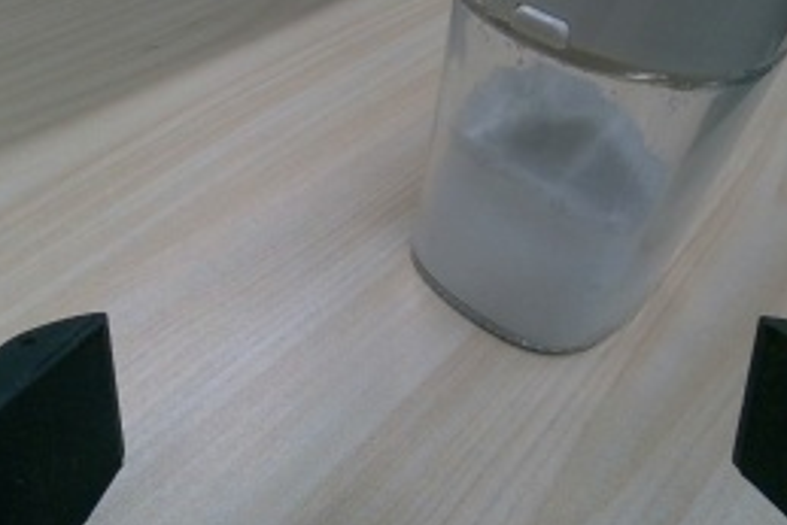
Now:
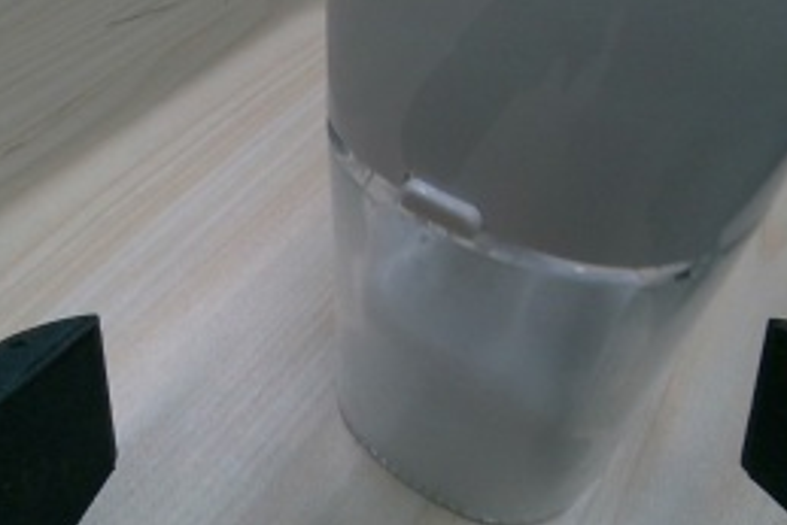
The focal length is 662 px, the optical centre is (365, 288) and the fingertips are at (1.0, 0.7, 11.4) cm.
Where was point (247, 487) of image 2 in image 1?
[324, 307]
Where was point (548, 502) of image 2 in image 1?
[587, 330]
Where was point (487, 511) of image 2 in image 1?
[530, 336]
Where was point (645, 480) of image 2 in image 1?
[657, 340]
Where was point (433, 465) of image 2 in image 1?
[490, 292]
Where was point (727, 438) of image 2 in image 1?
[727, 326]
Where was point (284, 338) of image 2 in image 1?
[370, 206]
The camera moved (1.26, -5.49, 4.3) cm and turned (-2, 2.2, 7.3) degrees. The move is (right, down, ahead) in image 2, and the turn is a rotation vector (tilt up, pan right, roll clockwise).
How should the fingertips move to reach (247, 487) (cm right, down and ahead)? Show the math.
Match in image 1: (324, 307)
Lens distortion: small
Without the rotation = (324, 307) rotated by (2, -2.2, -7.3) degrees = (300, 291)
Disparity in y = 291 - 487 = -196 px
Pixels from centre = 291 - 288 = 3 px
Depth = (focal length · move down - pixels from centre · move ahead) / disparity = (662 · (-5.49) - 3 · 4.3) / (-196) = (-3634.38 - 12.9) / (-196) = -3647.28 / (-196) = 18.6 cm
Right of the camera = (x - centre x) · depth / focal length = (247 - 365) · 18.6 / 662 = -3.3 cm
Down from the camera = (y - centre y) · depth / focal length = (487 - 288) · 18.6 / 662 = 5.6 cm
From the fingertips = (right, down, depth) - fingertips = (-3.3, 5.6, 18.6) - (1.0, 0.7, 11.4) = (-4.3, 4.9, 7.2) cm
Is that point where the fingertips would close? no
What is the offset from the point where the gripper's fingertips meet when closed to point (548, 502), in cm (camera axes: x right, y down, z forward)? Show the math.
Match in image 1: (587, 330)
Lens distortion: small
Without the rotation = (587, 330) rotated by (2, -2.2, -7.3) degrees = (561, 280)
Disparity in y = 280 - 502 = -222 px
Pixels from centre = 280 - 288 = -8 px
Depth = (focal length · move down - pixels from centre · move ahead) / disparity = (662 · (-5.49) - (-8) · 4.3) / (-222) = (-3634.38 - (-34.4)) / (-222) = -3599.98 / (-222) = 16.2 cm
Right of the camera = (x - centre x) · depth / focal length = (548 - 365) · 16.2 / 662 = 4.5 cm
Down from the camera = (y - centre y) · depth / focal length = (502 - 288) · 16.2 / 662 = 5.2 cm
From the fingertips = (right, down, depth) - fingertips = (4.5, 5.2, 16.2) - (1.0, 0.7, 11.4) = (3.5, 4.5, 4.8) cm
Is that point where the fingertips would close? no
